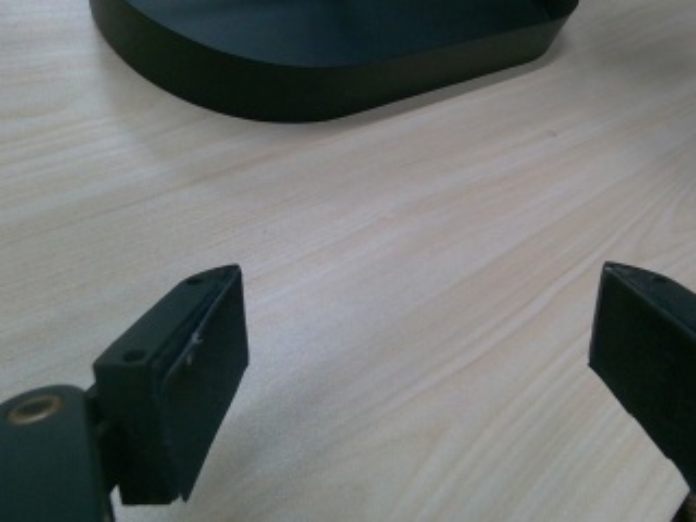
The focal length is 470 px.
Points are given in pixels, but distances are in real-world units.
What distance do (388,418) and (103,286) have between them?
0.10m

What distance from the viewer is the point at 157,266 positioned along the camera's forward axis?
15.7cm

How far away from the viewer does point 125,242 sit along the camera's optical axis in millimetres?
159

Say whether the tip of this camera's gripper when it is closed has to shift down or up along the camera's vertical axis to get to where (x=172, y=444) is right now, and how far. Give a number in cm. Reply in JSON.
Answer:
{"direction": "down", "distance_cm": 1.9}

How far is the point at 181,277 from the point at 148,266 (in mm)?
11

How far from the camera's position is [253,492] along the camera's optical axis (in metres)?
0.13

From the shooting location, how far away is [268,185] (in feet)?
0.61

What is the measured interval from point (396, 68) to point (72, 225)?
14.4 centimetres

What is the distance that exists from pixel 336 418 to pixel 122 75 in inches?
6.28

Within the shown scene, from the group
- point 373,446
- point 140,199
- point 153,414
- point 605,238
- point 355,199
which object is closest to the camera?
point 153,414

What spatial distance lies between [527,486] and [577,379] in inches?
1.88

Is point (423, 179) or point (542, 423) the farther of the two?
point (423, 179)

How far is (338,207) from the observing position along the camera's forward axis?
0.19 metres

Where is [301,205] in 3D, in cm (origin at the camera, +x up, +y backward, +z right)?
(2.1, -18.5, -1.8)

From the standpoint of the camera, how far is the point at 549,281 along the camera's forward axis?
196 millimetres

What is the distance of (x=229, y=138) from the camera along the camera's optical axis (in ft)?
0.63

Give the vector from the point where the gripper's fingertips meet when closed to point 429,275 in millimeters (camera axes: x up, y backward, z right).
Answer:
(2, -70, 16)

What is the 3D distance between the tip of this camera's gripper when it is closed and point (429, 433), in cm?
6.2

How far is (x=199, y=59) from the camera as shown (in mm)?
180

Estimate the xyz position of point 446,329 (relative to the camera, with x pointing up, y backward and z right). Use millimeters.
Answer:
(-25, -172, 37)

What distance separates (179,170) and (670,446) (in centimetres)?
16.8

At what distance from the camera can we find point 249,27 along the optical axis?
0.23 m

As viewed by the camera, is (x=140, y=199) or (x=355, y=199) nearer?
(x=140, y=199)

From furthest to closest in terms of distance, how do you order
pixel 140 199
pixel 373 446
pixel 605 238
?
pixel 605 238
pixel 140 199
pixel 373 446

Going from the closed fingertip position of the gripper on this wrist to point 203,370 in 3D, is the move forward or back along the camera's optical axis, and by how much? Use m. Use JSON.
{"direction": "back", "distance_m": 0.032}

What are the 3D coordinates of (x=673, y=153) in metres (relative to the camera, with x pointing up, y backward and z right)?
(0.066, -0.277, 0.200)
